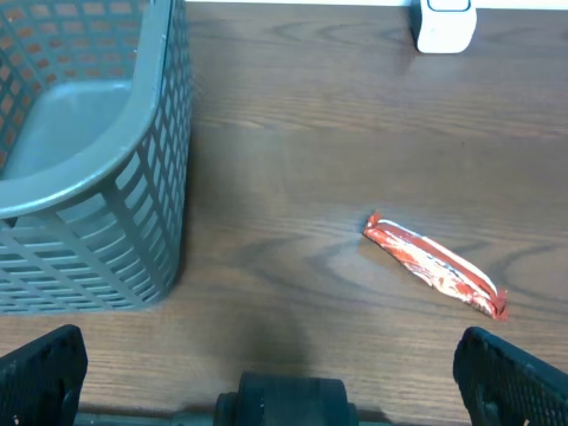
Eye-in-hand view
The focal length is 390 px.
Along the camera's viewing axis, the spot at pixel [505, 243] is 473 mm out.
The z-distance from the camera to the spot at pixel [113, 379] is 377 mm.
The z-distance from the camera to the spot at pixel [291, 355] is 396 mm.
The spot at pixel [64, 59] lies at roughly 552 mm from the camera.
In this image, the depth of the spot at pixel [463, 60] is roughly 656 mm.
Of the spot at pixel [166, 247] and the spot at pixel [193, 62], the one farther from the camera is the spot at pixel [193, 62].
